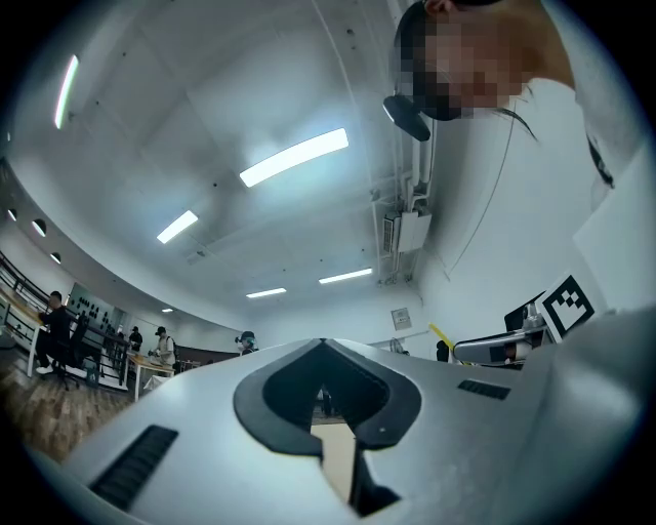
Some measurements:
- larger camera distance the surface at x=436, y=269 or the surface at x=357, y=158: surface at x=436, y=269
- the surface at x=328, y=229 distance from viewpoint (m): 3.18
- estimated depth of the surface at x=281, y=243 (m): 3.41
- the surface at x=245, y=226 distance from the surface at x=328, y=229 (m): 1.76
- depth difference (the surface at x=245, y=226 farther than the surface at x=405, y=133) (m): 1.29
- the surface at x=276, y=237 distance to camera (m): 3.25
